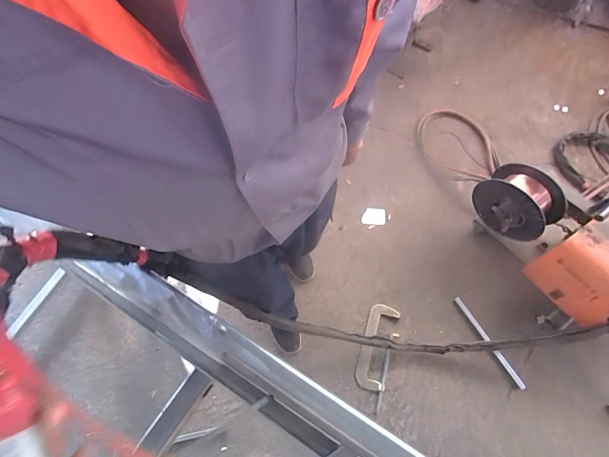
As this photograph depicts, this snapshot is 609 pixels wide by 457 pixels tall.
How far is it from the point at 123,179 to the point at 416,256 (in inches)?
52.68

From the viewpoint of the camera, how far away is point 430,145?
173.4cm

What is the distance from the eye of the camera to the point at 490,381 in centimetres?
123.7

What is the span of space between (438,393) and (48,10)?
1.462 metres

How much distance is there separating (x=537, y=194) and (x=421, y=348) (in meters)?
0.677

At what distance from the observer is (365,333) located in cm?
131.2

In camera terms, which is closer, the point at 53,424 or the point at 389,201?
the point at 53,424

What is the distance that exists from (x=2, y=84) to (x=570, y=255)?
4.783ft

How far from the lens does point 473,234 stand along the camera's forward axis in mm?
1446

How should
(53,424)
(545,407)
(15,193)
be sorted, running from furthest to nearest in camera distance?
(545,407) → (15,193) → (53,424)

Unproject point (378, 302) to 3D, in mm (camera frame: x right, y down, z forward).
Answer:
(305, 309, 1359)

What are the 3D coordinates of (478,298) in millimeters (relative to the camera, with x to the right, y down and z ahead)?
(709, 288, 1360)

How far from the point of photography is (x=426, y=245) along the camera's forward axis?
4.759 ft

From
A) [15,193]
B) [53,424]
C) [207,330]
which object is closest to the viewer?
[53,424]

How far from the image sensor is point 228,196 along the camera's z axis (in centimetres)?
30.6

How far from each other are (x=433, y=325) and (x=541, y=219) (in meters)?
0.534

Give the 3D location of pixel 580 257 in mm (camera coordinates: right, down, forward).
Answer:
(913, 101, 1131)

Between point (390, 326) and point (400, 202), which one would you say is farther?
point (400, 202)

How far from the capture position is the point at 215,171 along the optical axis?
0.272 m

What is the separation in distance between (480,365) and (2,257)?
4.808ft

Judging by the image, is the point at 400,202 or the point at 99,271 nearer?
the point at 99,271

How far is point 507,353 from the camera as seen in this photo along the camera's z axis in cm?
126.7

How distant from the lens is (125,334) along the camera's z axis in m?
1.315
